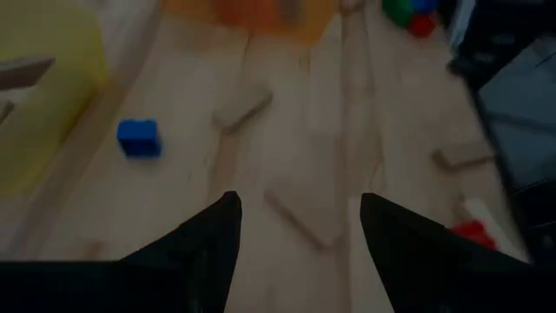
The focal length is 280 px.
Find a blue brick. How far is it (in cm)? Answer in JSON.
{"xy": [139, 137], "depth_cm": 24.7}
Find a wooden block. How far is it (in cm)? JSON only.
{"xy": [300, 217], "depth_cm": 25.4}
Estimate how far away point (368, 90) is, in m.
0.38
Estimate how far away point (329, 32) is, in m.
0.44
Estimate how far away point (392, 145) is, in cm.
33.7
